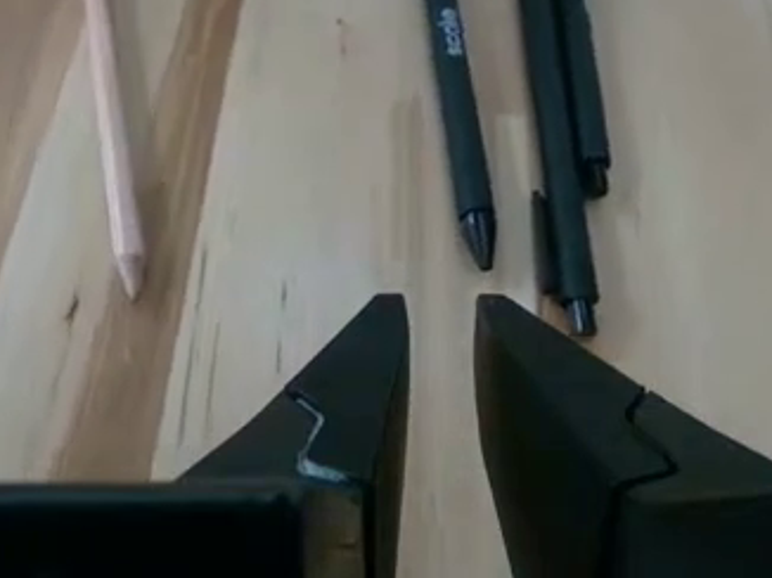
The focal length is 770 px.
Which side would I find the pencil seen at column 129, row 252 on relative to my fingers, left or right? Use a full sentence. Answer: To reach the pencil seen at column 129, row 252, the hand has to go left.
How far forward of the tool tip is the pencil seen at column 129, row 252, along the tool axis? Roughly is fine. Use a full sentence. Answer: Ignoring sideways offset, the pencil seen at column 129, row 252 is ahead of the fingertips along the gripper's axis by 7 cm.
